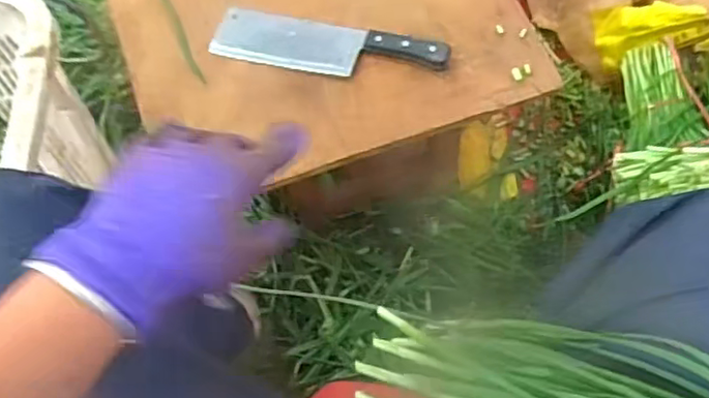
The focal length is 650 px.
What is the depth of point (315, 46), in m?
0.742
